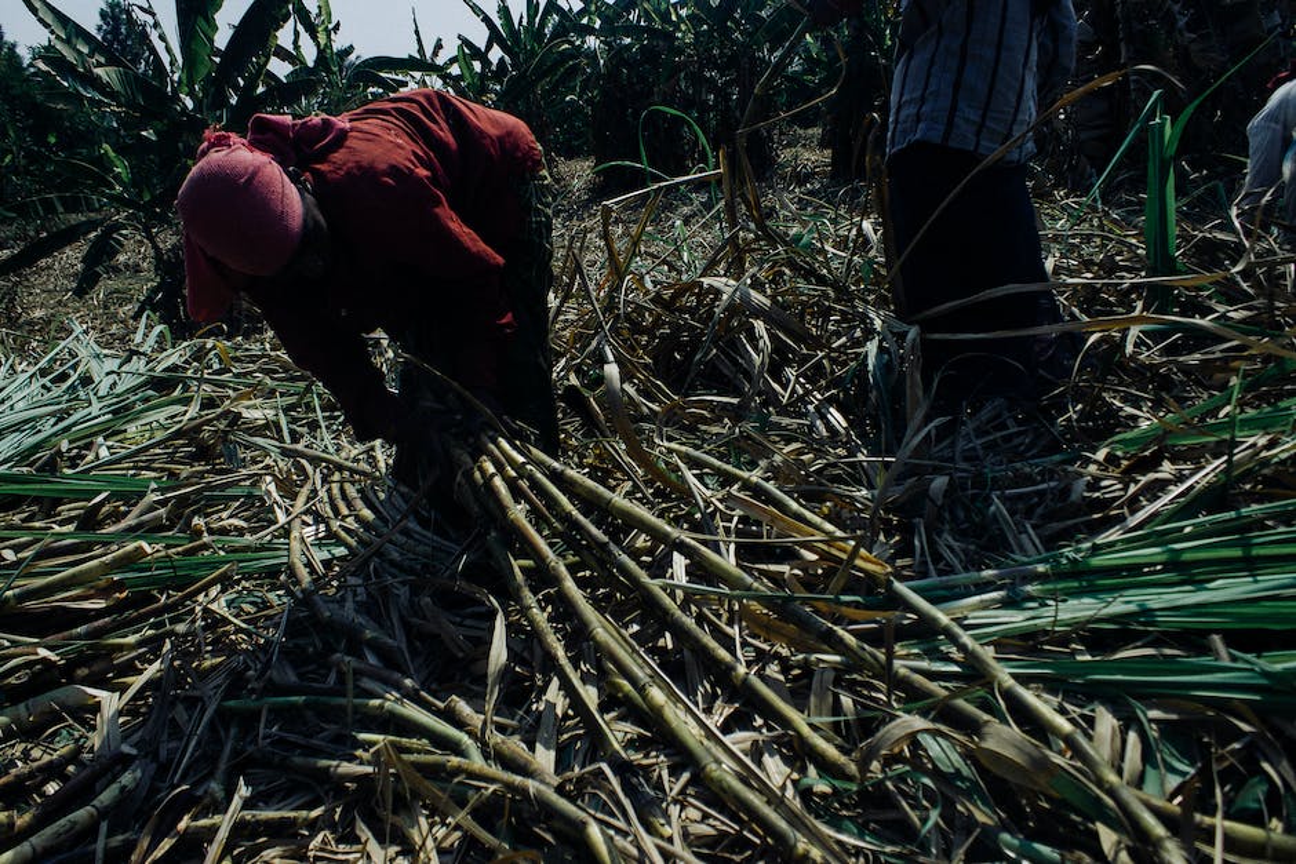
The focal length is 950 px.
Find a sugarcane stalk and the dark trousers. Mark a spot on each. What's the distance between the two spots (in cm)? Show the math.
Sugarcane stalk: pixel (757, 587), depth ≈ 181.8 cm
Dark trousers: pixel (964, 251), depth ≈ 249.8 cm
Difference in the image plane ≈ 99.2 cm
Depth difference = 249.8 - 181.8 = 68.0 cm
Straight-line distance = √(difference in the image plane² + depth difference²) = √(99.2² + 68.0²) = 120.3 cm
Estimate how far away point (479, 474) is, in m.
2.195
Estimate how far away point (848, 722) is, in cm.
176.8
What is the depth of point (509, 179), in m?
2.591
